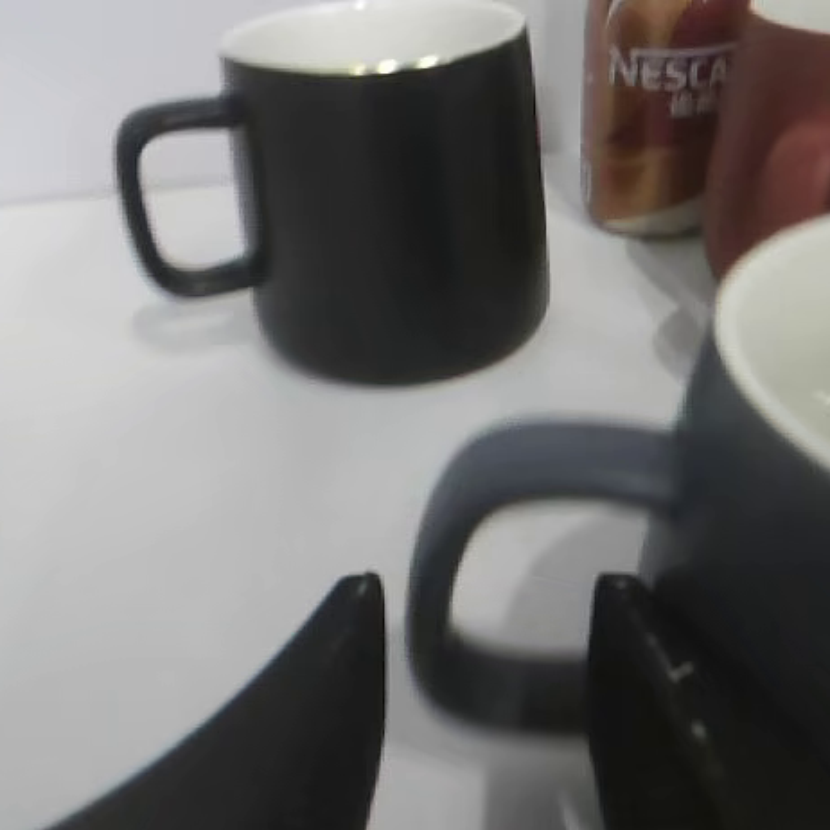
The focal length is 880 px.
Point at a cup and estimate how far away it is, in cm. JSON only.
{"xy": [378, 117], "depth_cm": 20.4}
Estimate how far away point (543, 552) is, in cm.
18.7
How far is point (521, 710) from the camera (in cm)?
13.7
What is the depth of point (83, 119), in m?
0.366
